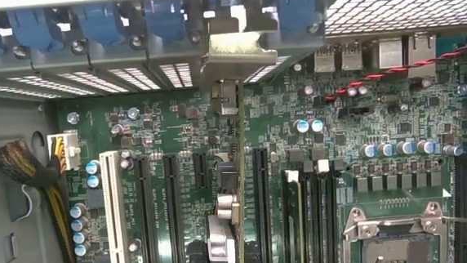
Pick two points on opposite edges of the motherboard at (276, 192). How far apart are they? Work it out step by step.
Physical size: about 27.6 cm
Endpoints: (68, 192), (454, 192)
Size in the image = 454 - 68 = 386 px
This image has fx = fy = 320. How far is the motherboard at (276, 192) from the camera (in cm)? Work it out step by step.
Depth = focal length * physical size / size in the image = 320 * 27.6 / 386 = 22.9 cm
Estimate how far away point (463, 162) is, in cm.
22.5
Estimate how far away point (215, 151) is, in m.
0.224
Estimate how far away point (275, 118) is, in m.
0.223
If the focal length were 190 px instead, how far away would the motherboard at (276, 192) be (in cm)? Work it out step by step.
Depth = focal length * physical size / size in the image = 190 * 27.6 / 386 = 13.6 cm
